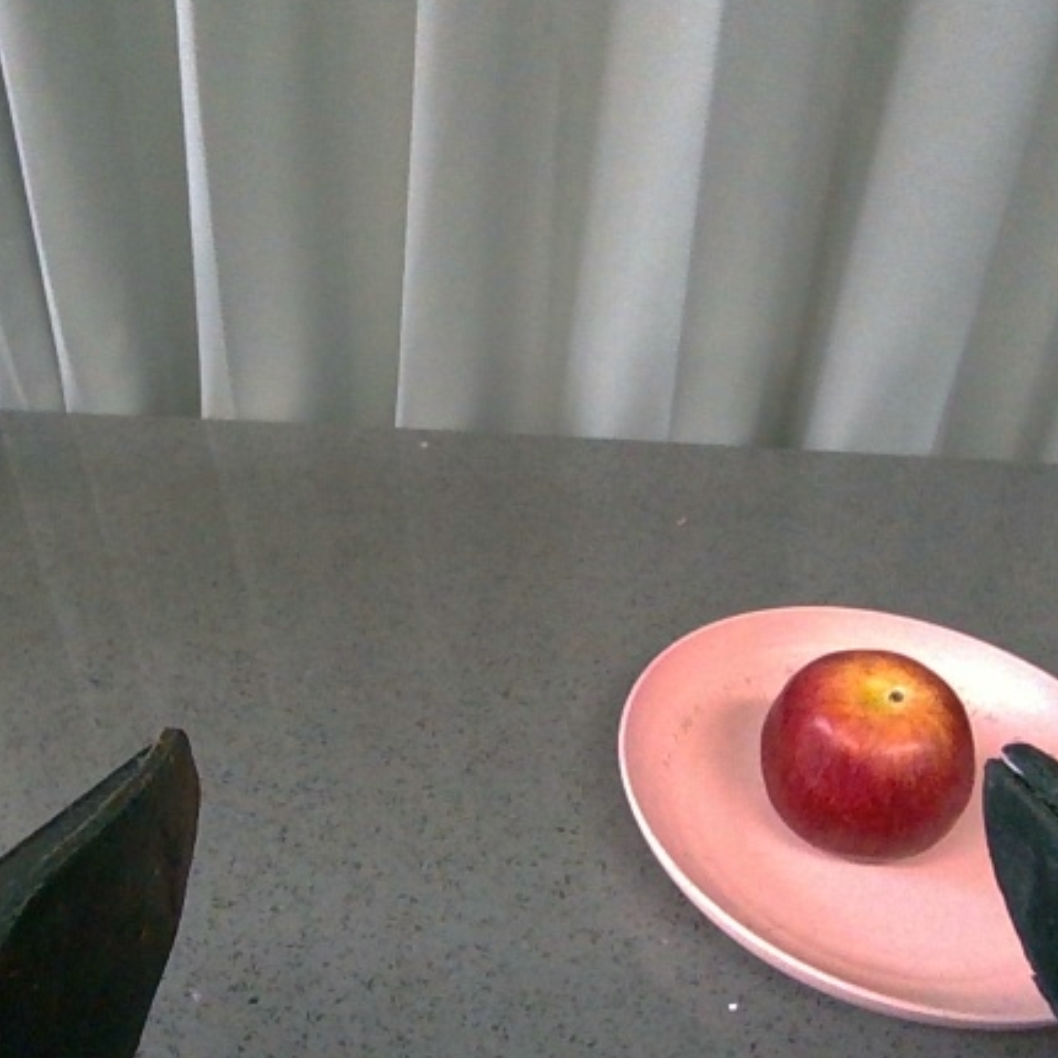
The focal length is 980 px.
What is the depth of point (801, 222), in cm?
65.2
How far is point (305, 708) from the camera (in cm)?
47.2
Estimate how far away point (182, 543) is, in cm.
61.1
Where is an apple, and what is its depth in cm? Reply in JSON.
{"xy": [867, 735], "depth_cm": 36.0}
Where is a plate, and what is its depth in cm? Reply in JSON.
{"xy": [867, 934], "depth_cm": 35.8}
